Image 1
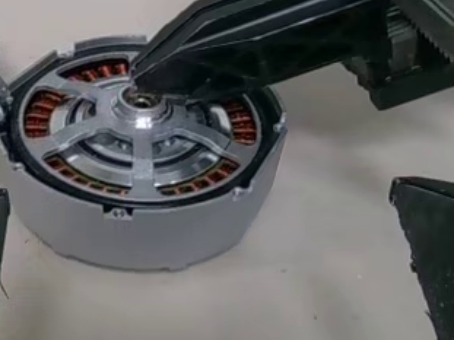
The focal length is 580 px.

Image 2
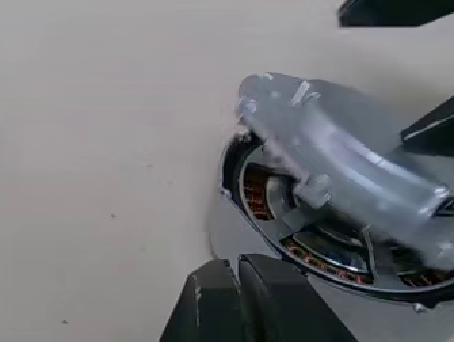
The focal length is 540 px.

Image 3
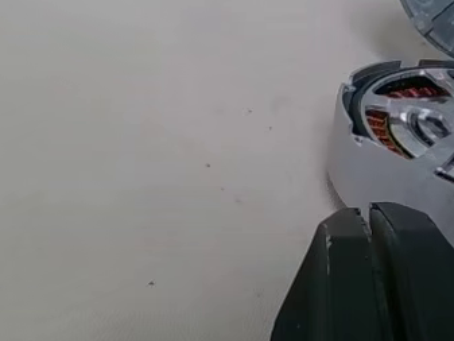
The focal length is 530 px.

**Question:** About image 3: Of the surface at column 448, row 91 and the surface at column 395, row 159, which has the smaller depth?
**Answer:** the surface at column 395, row 159

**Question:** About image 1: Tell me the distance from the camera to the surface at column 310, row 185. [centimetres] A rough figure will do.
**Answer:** 20 centimeters

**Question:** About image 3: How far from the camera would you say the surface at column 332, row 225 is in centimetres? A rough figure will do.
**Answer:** 9 centimeters

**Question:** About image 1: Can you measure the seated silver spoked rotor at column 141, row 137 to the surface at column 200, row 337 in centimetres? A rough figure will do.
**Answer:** 6 centimeters

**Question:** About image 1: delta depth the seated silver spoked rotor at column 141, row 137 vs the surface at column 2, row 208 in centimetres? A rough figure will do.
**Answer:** 7 centimeters

